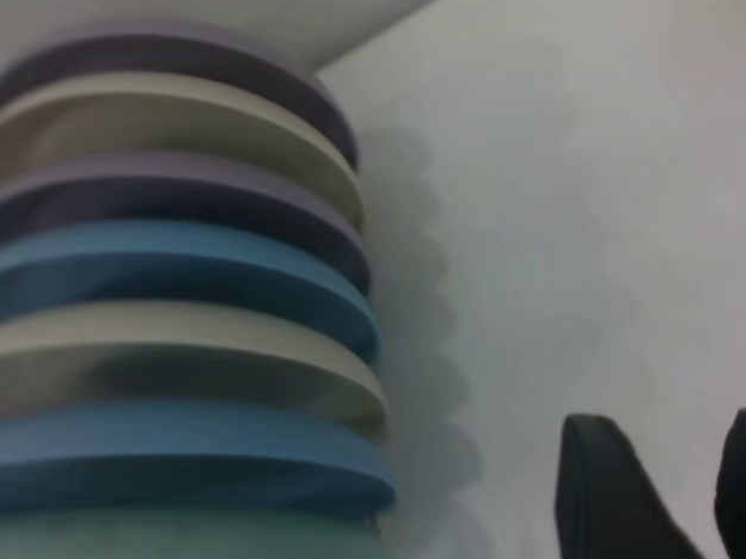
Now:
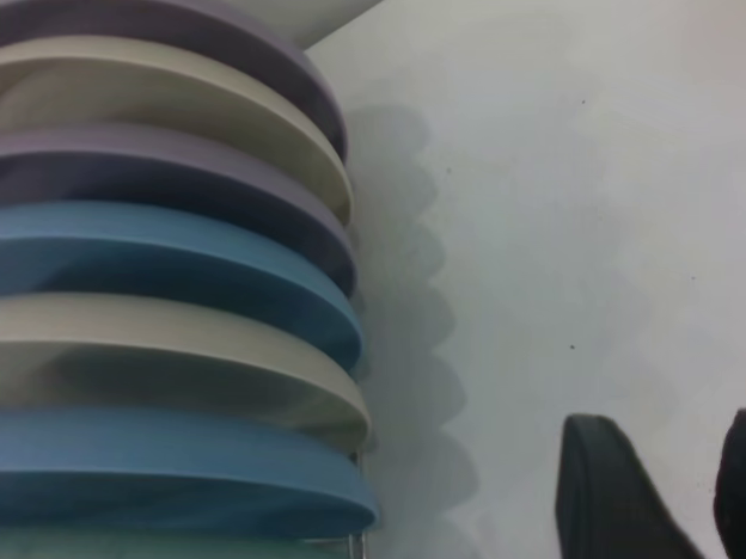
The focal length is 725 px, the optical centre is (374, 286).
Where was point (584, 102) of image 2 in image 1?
[574, 118]
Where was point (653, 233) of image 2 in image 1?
[640, 236]
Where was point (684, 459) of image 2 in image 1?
[672, 439]
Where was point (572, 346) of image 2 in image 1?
[568, 341]
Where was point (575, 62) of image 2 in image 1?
[566, 83]
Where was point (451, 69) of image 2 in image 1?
[451, 90]
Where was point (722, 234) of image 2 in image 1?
[702, 236]
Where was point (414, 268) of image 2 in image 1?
[420, 273]
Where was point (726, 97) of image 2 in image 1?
[703, 112]
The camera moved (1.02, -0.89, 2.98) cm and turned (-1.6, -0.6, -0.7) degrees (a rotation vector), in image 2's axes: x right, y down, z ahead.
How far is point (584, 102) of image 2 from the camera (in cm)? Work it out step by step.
Same point in image 1: (574, 118)
Lens distortion: small
Without the rotation = (574, 118) rotated by (1.6, 0.6, 0.7) degrees = (586, 99)
Parallax in y = 99 - 102 = -3 px, too small to triangulate
Estimated depth ≈ 36.4 cm
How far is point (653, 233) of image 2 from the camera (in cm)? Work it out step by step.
Same point in image 1: (640, 236)
Lens distortion: small
Without the rotation = (640, 236) rotated by (1.6, 0.6, 0.7) degrees = (650, 219)
Parallax in y = 219 - 233 = -14 px
Pixels from centre = 219 - 286 = -67 px
Depth = (focal length * move down - pixels from centre * move ahead) / parallax = (725 * (-0.89) - (-67) * 2.98) / (-14) = (-645.25 - (-199.66)) / (-14) = -445.59 / (-14) = 31.8 cm
